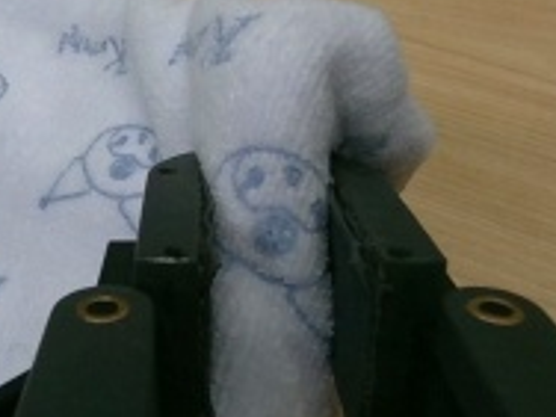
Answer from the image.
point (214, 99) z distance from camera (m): 0.093
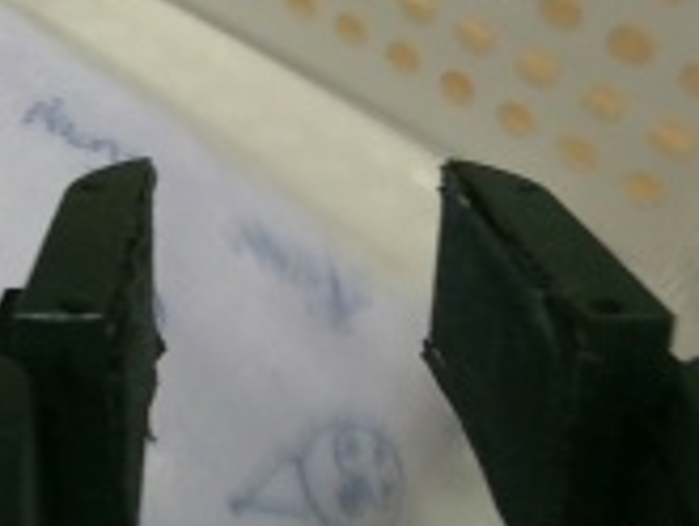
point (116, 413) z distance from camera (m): 0.074
